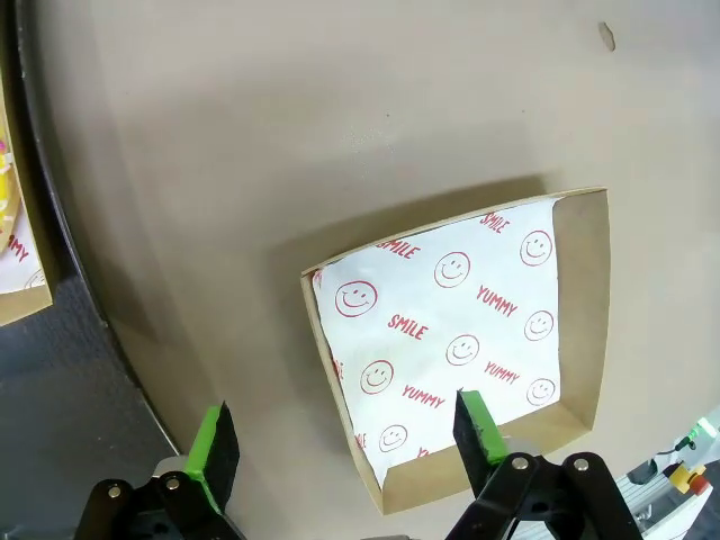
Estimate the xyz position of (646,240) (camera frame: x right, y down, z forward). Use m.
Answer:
(0.176, -0.023, 0.201)

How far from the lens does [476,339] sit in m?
0.20

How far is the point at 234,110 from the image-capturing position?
144 mm

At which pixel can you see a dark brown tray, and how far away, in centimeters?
(68,394), 16.5 centimeters

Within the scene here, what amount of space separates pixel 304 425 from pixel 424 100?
16.3 centimetres

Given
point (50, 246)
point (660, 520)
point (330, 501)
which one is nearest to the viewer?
point (50, 246)

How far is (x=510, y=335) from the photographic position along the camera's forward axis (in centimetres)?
19.9

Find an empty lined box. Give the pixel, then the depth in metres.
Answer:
[461, 326], 0.192 metres

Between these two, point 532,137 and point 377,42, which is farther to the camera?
point 532,137

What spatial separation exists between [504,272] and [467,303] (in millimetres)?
23

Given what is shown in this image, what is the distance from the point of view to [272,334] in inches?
6.99

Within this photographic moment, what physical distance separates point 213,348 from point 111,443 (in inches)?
3.42

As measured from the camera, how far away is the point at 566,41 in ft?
0.51

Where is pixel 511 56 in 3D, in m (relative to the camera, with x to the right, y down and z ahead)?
(0.070, -0.098, 0.154)

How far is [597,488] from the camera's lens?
0.255 feet

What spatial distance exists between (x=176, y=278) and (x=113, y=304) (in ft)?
0.11

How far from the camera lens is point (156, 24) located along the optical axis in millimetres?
125

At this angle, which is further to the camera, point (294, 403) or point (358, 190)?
point (294, 403)

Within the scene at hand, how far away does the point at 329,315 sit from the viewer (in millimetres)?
174
